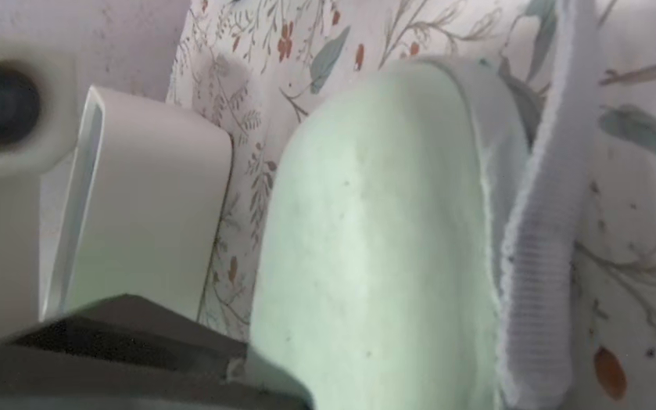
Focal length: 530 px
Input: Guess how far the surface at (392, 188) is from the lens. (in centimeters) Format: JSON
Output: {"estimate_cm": 9}
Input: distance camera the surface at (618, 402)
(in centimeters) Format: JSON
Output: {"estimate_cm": 8}
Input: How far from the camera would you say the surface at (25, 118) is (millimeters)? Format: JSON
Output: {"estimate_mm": 138}
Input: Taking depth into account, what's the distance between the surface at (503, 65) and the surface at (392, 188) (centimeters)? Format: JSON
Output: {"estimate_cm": 5}
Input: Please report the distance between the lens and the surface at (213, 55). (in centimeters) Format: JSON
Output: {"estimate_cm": 37}
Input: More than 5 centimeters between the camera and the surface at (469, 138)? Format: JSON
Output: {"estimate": true}
